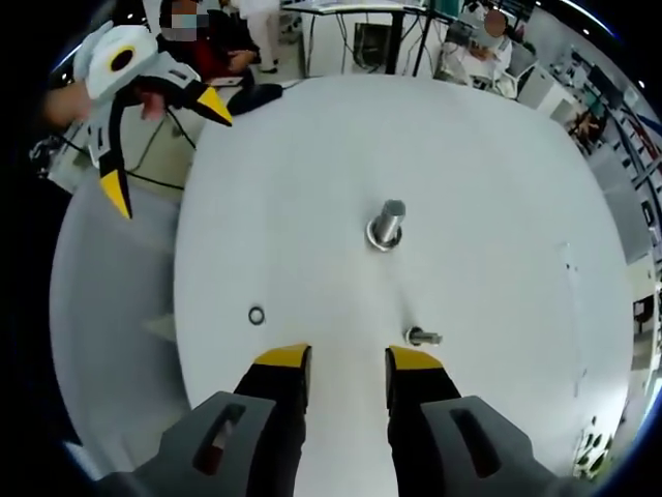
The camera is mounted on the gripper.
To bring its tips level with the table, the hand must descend 74 mm.
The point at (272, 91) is 17 mm above the table.
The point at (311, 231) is 0 mm above the table.
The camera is 213 mm above the table.
